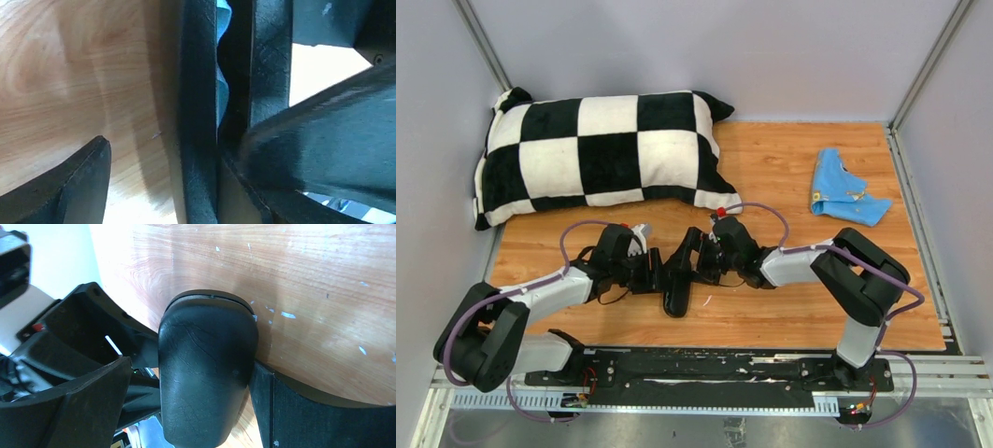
Question: Could you estimate how far the case near [192, 98] is from the camera?
Answer: 11.1 centimeters

Question: From where the camera stands, is the spot at pixel [362, 80] or the spot at pixel [38, 21] closer?
Answer: the spot at pixel [362, 80]

Question: 8 centimeters — is the spot at pixel [145, 56] closer than that to the camera?
Answer: no

Question: If you stretched a string from the spot at pixel [41, 34] straight to the case near [192, 98], how long would it be?
Answer: 5.6 centimeters

